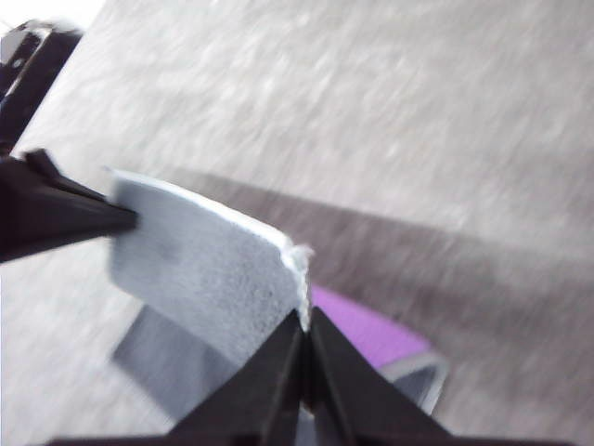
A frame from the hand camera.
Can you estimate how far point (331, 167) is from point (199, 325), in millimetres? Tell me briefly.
Measured point to point, point (199, 325) and point (331, 167) are 133 millimetres apart.
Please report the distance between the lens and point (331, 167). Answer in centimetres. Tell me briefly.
Along the camera's viewing axis, point (331, 167) is 27 centimetres out.
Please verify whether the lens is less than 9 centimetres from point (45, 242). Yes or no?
No
